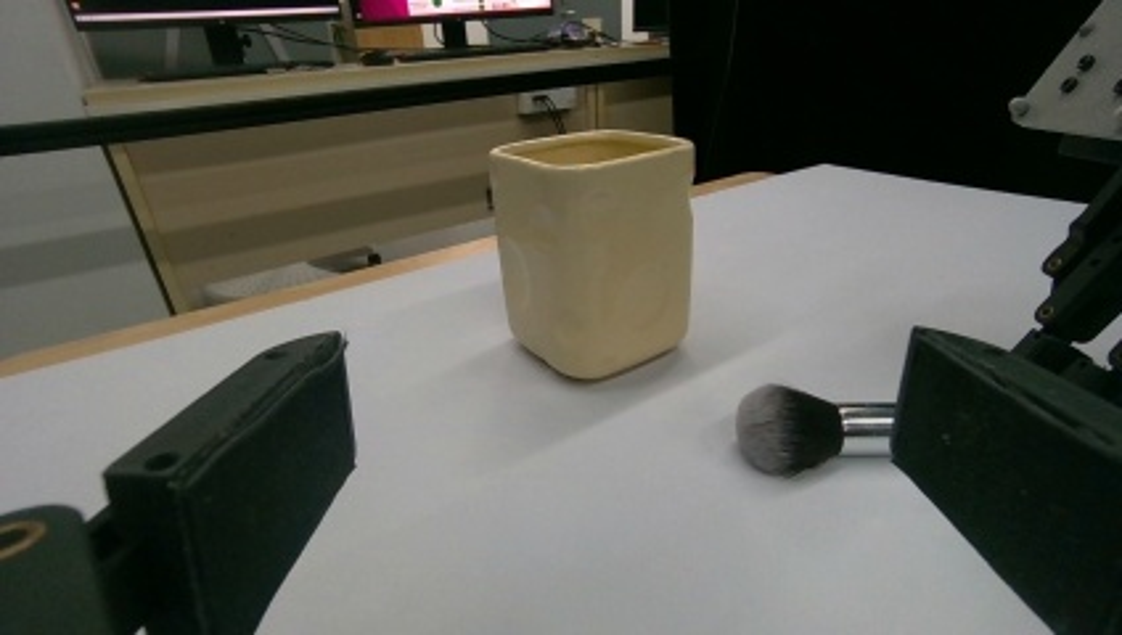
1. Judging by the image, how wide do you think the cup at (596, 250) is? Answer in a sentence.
A grasp on the cup at (596, 250) requires a jaw opening of about 9.7 cm.
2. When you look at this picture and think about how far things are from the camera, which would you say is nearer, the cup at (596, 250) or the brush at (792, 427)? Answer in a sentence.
When the cup at (596, 250) and the brush at (792, 427) are compared by distance to the camera, the closer is the brush.
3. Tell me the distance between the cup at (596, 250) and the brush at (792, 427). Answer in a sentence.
The actual distance between the cup at (596, 250) and the brush at (792, 427) is close to 10.9 cm.
